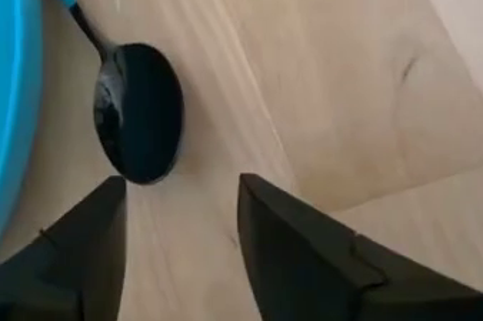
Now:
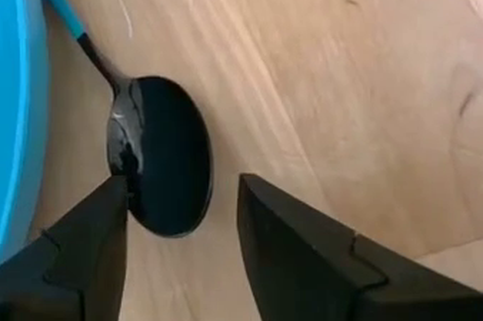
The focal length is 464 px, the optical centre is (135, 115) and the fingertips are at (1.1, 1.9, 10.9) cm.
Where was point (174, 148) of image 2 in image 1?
[151, 105]
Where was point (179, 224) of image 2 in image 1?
[153, 170]
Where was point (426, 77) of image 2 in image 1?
[374, 44]
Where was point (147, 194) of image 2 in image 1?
[126, 149]
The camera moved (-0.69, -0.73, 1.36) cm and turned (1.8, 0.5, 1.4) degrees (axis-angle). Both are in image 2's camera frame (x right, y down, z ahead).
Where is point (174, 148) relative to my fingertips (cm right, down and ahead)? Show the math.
In image 1: (151, 105)
Lens distortion: small
Corrected for the turn = (151, 105) rotated by (-1.8, -0.5, -1.4) degrees = (147, 119)
Shift in y = 119 - 148 = -29 px
Pixels from centre = 119 - 115 = 4 px
Depth = (focal length × move down - pixels from centre × move ahead) / shift = (464 × (-0.73) - 4 × 1.36) / (-29) = (-338.72 - 5.44) / (-29) = -344.16 / (-29) = 11.9 cm
Right of the camera = (x - centre x) × depth / focal length = (174 - 135) × 11.9 / 464 = 1.0 cm
Down from the camera = (y - centre y) × depth / focal length = (148 - 115) × 11.9 / 464 = 0.8 cm
Offset = (right, down, depth) - fingertips = (1.0, 0.8, 11.9) - (1.1, 1.9, 10.9) = (-0.1, -1.1, 1.0) cm
Is that point where the fingertips would close? maybe
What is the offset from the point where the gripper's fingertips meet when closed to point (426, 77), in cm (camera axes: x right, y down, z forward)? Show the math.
In image 1: (374, 44)
Lens distortion: small
Corrected for the turn = (374, 44) rotated by (-1.8, -0.5, -1.4) degrees = (366, 53)
Shift in x = 366 - 426 = -60 px
Pixels from centre = 366 - 135 = 231 px
Depth = (focal length × move right - pixels from centre × move ahead) / shift = (464 × (-0.69) - 231 × 1.36) / (-60) = (-320.16 - 314.16) / (-60) = -634.32 / (-60) = 10.6 cm
Right of the camera = (x - centre x) × depth / focal length = (426 - 135) × 10.6 / 464 = 6.6 cm
Down from the camera = (y - centre y) × depth / focal length = (77 - 115) × 10.6 / 464 = -0.9 cm
Offset = (right, down, depth) - fingertips = (6.6, -0.9, 10.6) - (1.1, 1.9, 10.9) = (5.5, -2.8, -0.3) cm
Is that point where the fingertips would close? no
